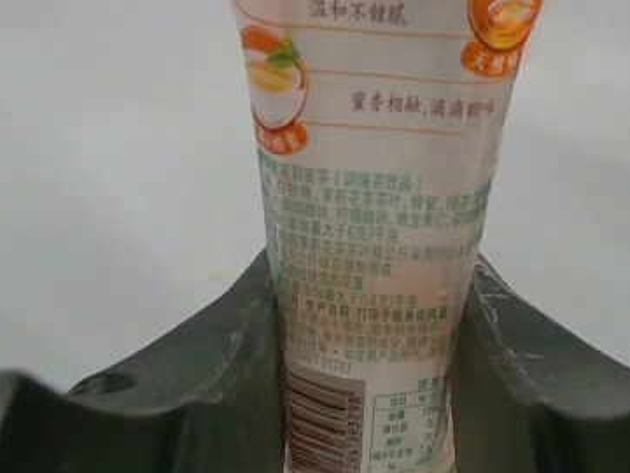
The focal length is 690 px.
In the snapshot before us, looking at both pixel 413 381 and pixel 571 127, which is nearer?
pixel 413 381

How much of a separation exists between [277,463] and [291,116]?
0.06 m

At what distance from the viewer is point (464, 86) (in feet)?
0.28

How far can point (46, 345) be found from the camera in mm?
351

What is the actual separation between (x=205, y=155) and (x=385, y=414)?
0.31 metres

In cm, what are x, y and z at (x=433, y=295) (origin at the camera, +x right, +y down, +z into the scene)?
(1.8, 0.9, 10.6)

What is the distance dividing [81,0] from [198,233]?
23.1cm

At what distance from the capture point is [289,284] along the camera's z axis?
0.11m

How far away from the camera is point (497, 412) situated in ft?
0.28

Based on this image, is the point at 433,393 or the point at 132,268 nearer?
the point at 433,393

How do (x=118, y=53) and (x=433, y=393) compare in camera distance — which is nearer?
(x=433, y=393)

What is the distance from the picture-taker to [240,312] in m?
0.10

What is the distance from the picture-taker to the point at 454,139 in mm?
90

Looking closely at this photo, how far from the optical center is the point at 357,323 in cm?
10.9

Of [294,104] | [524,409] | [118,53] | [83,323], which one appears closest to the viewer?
[524,409]

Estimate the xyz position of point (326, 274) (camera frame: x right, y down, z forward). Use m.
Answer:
(0.002, 0.006, 0.106)

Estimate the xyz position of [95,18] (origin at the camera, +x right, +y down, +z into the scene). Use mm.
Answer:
(-154, -154, 486)

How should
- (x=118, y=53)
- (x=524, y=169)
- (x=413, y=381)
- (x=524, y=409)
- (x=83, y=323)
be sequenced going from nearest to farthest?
1. (x=524, y=409)
2. (x=413, y=381)
3. (x=83, y=323)
4. (x=524, y=169)
5. (x=118, y=53)

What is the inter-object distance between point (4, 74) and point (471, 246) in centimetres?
43.4

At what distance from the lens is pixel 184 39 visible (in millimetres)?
468

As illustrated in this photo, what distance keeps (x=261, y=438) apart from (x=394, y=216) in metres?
0.04

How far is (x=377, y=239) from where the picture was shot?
10.0 cm

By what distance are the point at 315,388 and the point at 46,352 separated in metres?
0.27
